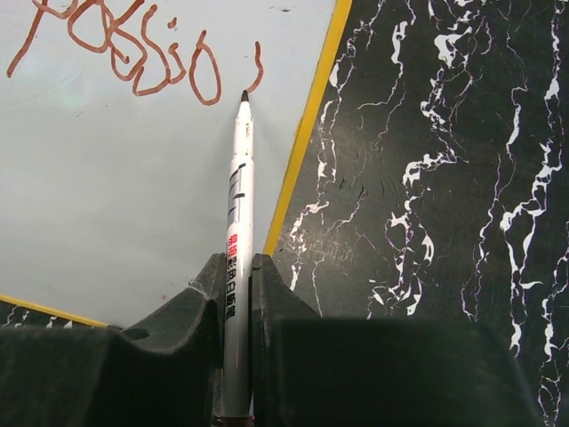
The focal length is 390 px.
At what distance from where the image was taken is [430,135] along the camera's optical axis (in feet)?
1.312

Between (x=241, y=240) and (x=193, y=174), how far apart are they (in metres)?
0.072

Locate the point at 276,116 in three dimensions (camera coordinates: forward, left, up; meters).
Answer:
(0.172, 0.004, 0.043)

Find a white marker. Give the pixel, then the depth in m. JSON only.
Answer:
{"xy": [236, 231], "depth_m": 0.138}

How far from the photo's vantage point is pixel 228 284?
11.9 centimetres

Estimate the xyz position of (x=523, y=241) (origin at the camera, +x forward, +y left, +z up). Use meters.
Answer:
(0.394, -0.236, -0.028)

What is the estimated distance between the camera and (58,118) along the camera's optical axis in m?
0.185

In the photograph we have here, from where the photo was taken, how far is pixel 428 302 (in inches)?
14.48

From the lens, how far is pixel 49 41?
0.536 feet

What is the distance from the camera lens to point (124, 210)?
0.215 m

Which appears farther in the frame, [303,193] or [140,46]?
[303,193]

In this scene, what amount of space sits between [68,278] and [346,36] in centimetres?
34.7

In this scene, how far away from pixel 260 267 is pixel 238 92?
0.084m

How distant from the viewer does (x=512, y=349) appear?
0.373 meters

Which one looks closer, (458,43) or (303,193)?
(303,193)

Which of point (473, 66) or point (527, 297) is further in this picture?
point (473, 66)

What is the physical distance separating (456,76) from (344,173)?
167mm

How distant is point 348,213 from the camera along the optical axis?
37.1cm
